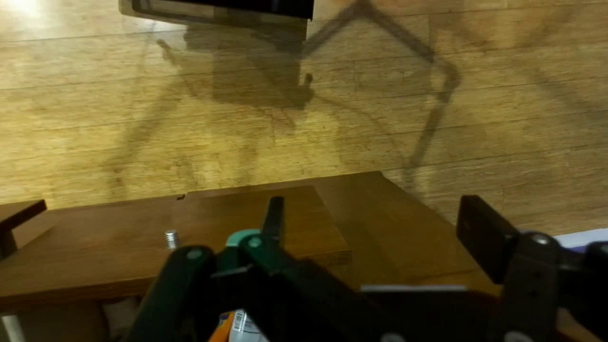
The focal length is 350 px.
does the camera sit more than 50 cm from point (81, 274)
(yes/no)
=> No.
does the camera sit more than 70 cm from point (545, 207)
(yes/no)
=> Yes.
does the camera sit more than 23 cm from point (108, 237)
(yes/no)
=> Yes.
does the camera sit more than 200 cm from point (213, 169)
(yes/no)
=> No.
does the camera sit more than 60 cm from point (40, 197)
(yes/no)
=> Yes.
